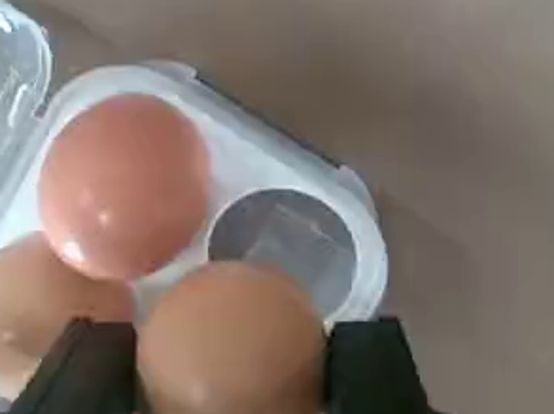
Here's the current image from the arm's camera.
**Estimate how far from the lens the egg @ 231,350 is. [inches]**
The egg @ 231,350 sits about 5.0in away.

**What's the range from the camera to the surface at 227,231? [inches]**
8.6in or so.

**Give me the range from the camera to the surface at 138,70. [inches]**
Estimated at 7.5in.

**Camera distance of the surface at 435,360? [inches]**
Roughly 9.5in.

**Given 20in, is the surface at 89,210 nearer the camera than that? (Y/N)**
Y

**Depth check: which is nearer the camera, the surface at 326,299 or the surface at 154,267?**
Pretty sure it's the surface at 154,267.

**Can you estimate how far the egg @ 231,350 is from the surface at 537,401? [inches]**
Estimated: 6.0in.

